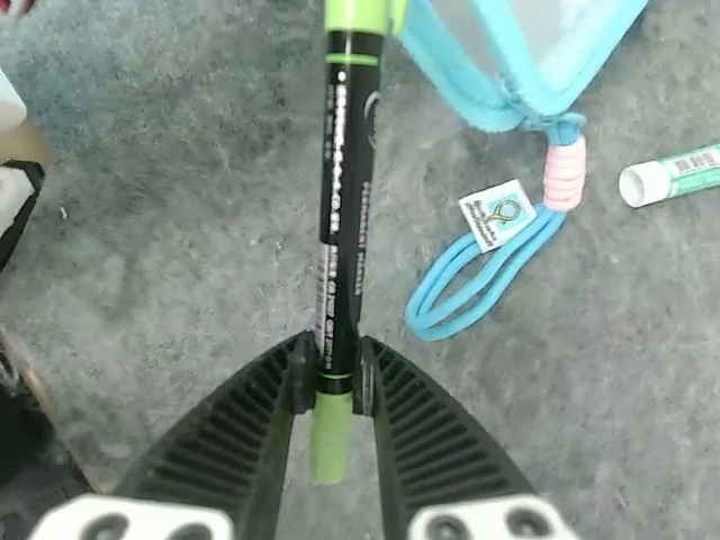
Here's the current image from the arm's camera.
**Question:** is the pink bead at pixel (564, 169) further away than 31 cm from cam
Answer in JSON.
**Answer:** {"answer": false}

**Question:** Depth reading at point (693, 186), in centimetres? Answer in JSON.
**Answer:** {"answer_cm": 24.0}

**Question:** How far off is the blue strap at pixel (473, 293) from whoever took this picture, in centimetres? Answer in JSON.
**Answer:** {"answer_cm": 24.3}

